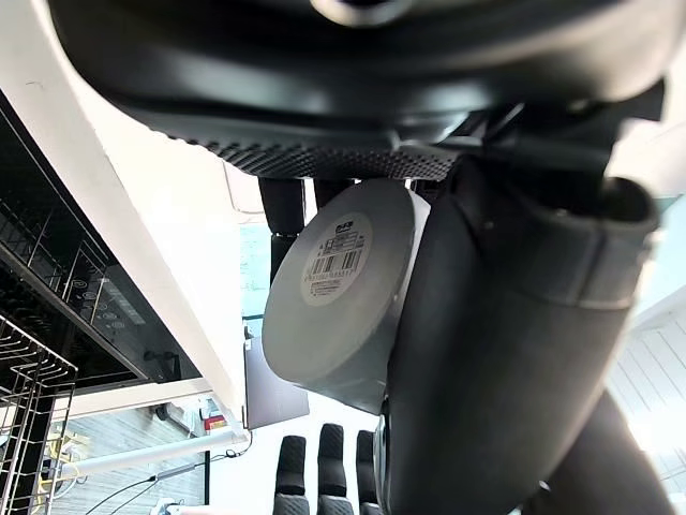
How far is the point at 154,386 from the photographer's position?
0.636 meters

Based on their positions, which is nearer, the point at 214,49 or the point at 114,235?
the point at 214,49

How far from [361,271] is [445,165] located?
4.2 cm

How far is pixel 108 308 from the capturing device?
16.43 inches

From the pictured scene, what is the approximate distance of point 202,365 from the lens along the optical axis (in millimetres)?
536

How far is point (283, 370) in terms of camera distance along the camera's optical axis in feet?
0.313

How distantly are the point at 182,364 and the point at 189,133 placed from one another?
628 millimetres

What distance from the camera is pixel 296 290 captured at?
10.7 centimetres

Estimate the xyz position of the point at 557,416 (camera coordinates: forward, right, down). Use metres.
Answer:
(0.050, 0.032, 0.023)

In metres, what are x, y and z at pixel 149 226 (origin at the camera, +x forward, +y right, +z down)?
(0.304, -0.198, -0.043)

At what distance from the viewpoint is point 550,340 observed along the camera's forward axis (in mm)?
47

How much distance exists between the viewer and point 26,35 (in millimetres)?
166

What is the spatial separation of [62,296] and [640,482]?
1.713ft

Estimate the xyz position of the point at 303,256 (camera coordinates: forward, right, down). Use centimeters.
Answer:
(11.4, -1.9, -0.6)

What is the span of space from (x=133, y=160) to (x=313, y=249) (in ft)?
0.880

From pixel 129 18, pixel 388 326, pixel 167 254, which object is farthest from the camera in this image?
pixel 167 254

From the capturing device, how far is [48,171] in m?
0.249

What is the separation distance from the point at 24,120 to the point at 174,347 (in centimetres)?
41.0

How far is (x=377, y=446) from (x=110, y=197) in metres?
0.291

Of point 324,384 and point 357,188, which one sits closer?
point 324,384

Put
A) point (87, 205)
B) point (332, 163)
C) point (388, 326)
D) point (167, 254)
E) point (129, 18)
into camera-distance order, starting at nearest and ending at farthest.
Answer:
1. point (129, 18)
2. point (388, 326)
3. point (332, 163)
4. point (87, 205)
5. point (167, 254)

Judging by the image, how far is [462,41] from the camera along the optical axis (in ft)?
0.133

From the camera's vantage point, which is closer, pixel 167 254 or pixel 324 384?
pixel 324 384
